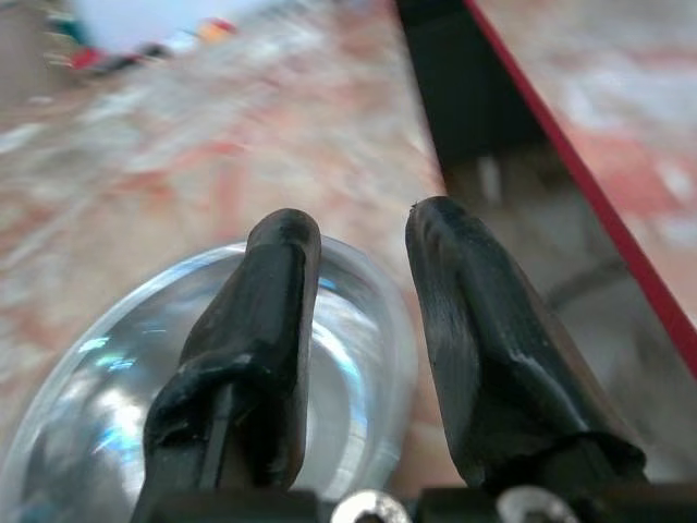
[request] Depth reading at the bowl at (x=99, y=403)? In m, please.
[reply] Roughly 0.184 metres from the viewpoint.
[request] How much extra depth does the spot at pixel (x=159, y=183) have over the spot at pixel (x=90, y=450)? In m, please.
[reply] by 0.243 metres
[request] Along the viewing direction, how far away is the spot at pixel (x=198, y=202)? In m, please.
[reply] Its depth is about 0.372 metres.
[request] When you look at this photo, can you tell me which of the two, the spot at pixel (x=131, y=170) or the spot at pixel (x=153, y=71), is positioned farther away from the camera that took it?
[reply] I'd go with the spot at pixel (x=153, y=71).
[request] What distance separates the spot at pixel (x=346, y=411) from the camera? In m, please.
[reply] Its depth is about 0.165 metres.
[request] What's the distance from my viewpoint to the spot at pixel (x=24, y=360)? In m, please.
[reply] About 0.293 metres from the camera.
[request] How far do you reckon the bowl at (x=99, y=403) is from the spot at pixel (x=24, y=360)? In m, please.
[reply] Roughly 0.155 metres.
